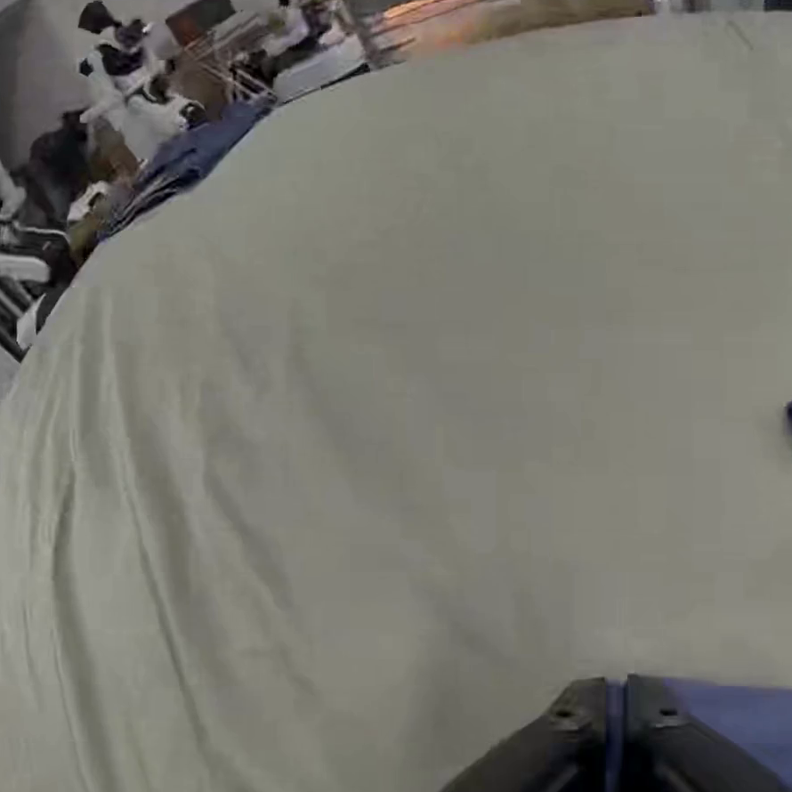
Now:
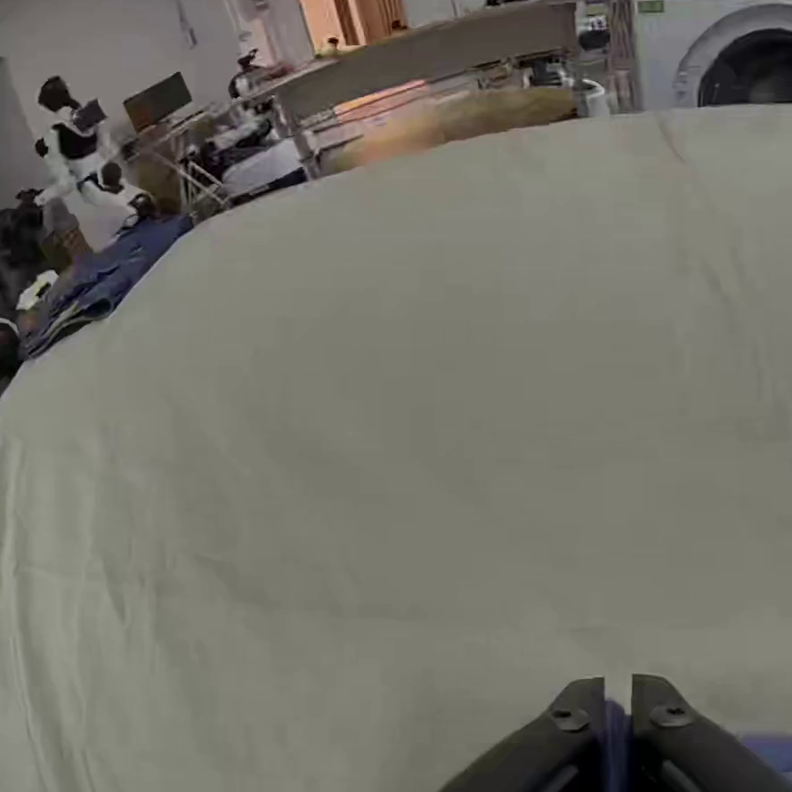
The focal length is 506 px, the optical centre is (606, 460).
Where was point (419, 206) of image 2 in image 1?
[510, 81]
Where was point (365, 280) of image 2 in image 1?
[469, 133]
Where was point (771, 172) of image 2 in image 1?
out of view
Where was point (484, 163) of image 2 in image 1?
[566, 48]
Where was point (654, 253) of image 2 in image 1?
[730, 117]
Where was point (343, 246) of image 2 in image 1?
[441, 110]
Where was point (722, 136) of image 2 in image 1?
[787, 37]
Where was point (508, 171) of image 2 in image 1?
[590, 55]
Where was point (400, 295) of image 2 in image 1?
[505, 142]
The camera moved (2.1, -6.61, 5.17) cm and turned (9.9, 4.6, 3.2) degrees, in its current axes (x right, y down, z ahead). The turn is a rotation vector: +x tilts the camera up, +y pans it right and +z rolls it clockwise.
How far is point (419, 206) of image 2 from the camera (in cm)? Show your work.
In image 1: (510, 81)
Lens distortion: too large to triangulate
Depth ≈ 41.2 cm
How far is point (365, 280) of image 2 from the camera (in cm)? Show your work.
In image 1: (469, 133)
Lens distortion: too large to triangulate
Depth ≈ 32.6 cm
